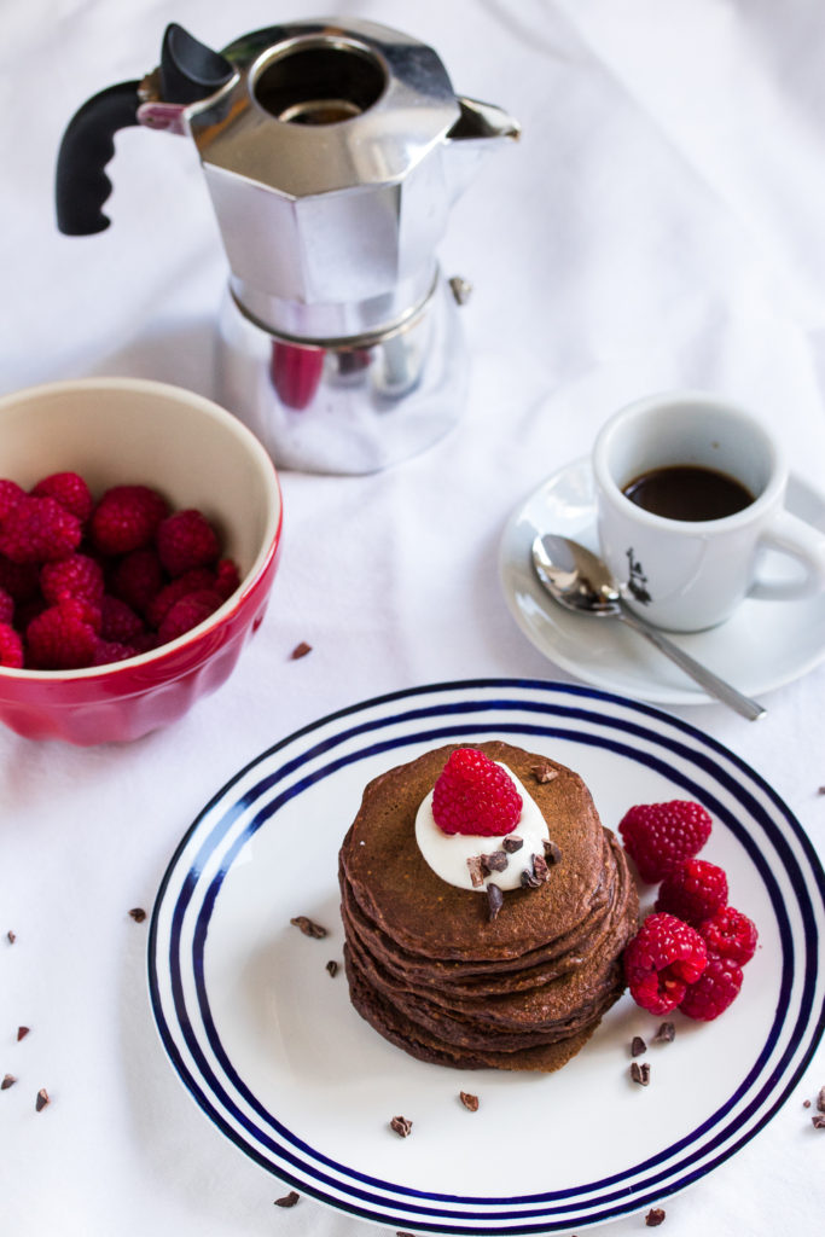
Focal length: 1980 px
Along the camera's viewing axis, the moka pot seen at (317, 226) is 60.8 centimeters out.
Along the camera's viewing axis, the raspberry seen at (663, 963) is 53.7 centimeters out.
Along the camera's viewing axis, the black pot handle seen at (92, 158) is 64.8 centimeters out.
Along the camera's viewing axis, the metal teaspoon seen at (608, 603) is 63.4 centimeters out.
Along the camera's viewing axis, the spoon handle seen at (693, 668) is 60.9 centimeters out.
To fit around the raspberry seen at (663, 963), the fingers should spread 2.2 centimeters.
